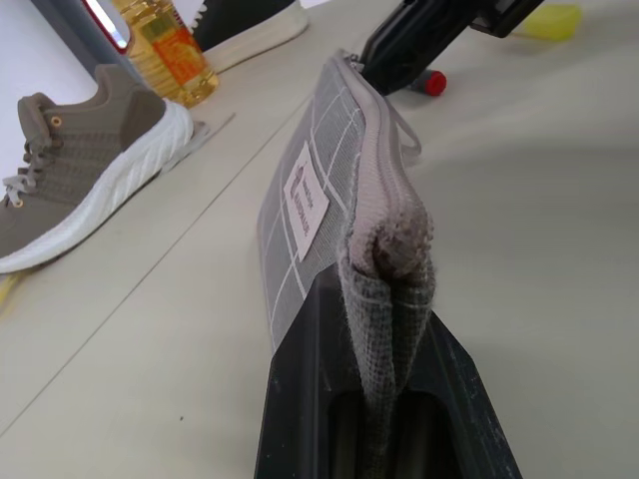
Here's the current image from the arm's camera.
(1) Tell me how far it is between the spot at pixel <354, 318> and the spot at pixel <37, 435>. Answer in mm.
Solution: 248 mm
(2) Tell me the distance from the viewpoint to the spot at pixel <354, 318>. Answer in mm.
Solution: 60 mm
(3) Looking at this photo, is the spot at pixel <373, 53> or the spot at pixel <281, 292> farther from where the picture was taken?
Solution: the spot at pixel <373, 53>
